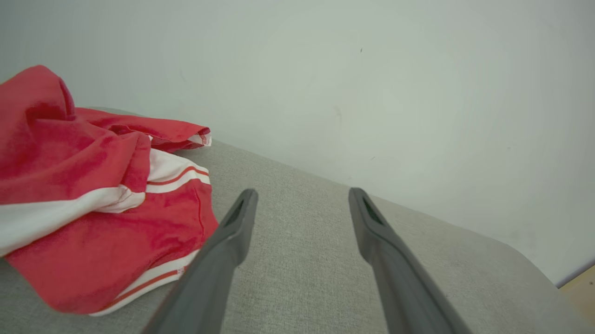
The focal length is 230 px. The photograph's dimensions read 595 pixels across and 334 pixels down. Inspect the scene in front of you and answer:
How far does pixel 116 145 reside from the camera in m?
0.177

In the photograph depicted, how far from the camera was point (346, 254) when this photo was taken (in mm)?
272

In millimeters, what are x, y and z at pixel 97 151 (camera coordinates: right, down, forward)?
(-150, -20, 164)

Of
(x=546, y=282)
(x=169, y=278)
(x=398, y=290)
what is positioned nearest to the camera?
(x=398, y=290)

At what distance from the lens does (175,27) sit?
53.1 cm

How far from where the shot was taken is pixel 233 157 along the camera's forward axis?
1.225 ft

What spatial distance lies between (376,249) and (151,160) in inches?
8.27

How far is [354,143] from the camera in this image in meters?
0.683

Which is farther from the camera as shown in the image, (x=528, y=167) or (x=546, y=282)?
(x=528, y=167)

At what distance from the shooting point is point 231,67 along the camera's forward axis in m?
0.578

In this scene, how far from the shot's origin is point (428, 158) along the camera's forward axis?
709 millimetres

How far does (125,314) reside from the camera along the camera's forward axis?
149 mm

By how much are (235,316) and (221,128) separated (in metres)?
0.569

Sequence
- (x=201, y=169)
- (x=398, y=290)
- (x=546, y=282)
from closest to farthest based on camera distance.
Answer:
(x=398, y=290) → (x=201, y=169) → (x=546, y=282)

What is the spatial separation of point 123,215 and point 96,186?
0.030 metres

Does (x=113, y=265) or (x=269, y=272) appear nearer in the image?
(x=113, y=265)

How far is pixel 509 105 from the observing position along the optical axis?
2.078ft

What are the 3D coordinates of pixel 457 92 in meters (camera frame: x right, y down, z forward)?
(0.439, -0.237, 0.616)

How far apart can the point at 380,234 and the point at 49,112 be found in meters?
0.232

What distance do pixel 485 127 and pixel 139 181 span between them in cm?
85.5

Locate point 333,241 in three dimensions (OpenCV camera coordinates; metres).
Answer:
(0.044, 0.079, 0.282)

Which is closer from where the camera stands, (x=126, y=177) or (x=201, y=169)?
(x=126, y=177)

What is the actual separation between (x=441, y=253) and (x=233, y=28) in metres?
0.645
